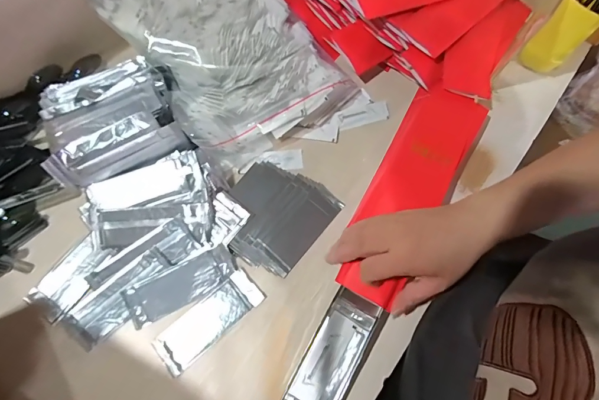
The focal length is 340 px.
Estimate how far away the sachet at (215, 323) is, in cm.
38.5
